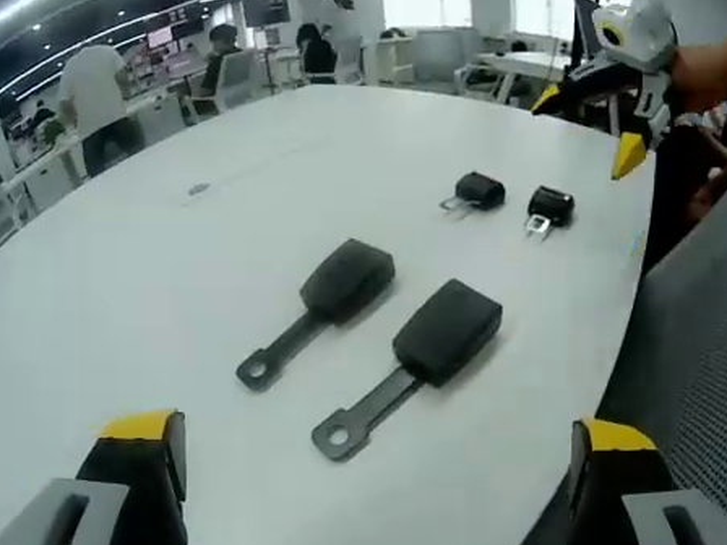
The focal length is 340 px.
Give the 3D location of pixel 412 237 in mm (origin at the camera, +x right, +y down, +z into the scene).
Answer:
(49, -34, 338)

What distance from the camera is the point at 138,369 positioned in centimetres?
23.7

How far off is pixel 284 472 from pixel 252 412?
0.165 feet

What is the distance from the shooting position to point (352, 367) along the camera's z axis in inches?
9.36

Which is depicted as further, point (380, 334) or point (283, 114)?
point (283, 114)

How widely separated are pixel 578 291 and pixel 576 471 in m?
0.237

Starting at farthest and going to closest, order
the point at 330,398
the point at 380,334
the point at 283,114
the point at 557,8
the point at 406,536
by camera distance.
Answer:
the point at 557,8
the point at 283,114
the point at 380,334
the point at 330,398
the point at 406,536

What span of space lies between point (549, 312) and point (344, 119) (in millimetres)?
552

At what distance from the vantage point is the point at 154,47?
3.233m

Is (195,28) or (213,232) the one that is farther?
(195,28)

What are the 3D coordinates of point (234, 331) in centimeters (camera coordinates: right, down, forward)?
(-10.7, 5.0, 26.9)

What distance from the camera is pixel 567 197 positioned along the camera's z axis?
0.336 m

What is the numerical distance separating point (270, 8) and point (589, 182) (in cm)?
320.0

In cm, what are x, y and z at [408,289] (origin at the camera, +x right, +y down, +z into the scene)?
(3.8, 1.5, 28.8)

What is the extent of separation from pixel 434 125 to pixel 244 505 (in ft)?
2.000

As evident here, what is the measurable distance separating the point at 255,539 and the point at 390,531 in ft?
0.256

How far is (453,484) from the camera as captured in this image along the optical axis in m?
0.169

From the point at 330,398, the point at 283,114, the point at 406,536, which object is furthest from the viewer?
the point at 283,114

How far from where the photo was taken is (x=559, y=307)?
254 mm

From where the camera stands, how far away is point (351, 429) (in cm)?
19.7

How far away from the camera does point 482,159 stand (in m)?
0.459

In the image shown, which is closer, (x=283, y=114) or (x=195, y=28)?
(x=283, y=114)

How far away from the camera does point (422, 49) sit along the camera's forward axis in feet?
8.147
